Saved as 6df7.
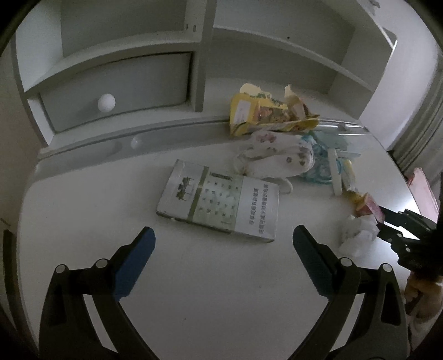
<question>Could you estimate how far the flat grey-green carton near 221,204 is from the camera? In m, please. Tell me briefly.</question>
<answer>0.133 m.</answer>
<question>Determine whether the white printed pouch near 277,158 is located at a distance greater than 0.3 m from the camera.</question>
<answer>no</answer>
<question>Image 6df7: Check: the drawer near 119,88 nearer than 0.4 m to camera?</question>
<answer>yes</answer>
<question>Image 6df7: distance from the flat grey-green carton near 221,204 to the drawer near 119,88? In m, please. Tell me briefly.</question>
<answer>Straight line: 0.191 m.</answer>
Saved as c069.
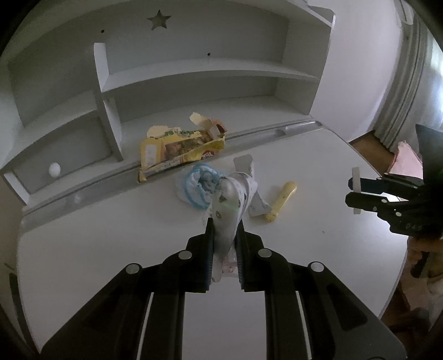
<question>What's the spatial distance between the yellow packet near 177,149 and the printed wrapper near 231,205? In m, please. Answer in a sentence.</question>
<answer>My estimate is 0.188 m.</answer>
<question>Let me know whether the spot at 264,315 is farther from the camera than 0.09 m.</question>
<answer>yes</answer>
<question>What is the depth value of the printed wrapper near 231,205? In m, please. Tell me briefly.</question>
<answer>0.094 m, roughly.</answer>
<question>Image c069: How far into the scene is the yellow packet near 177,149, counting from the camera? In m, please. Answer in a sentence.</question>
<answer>It's 0.256 m away.</answer>
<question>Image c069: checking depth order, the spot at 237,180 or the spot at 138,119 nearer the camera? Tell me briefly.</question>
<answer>The spot at 237,180, it seems.</answer>
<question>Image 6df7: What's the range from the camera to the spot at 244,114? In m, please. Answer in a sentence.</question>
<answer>It's roughly 0.213 m from the lens.</answer>
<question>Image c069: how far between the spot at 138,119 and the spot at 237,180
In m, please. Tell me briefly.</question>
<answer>approx 0.332 m</answer>
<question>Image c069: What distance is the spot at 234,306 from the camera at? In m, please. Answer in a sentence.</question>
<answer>It's 0.136 m away.</answer>
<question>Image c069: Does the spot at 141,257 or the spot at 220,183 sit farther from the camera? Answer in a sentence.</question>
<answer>I'd go with the spot at 141,257.</answer>
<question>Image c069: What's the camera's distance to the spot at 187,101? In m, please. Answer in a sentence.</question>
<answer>That's 0.383 m.</answer>
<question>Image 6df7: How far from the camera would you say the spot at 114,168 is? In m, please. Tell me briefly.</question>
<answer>0.152 m from the camera.</answer>
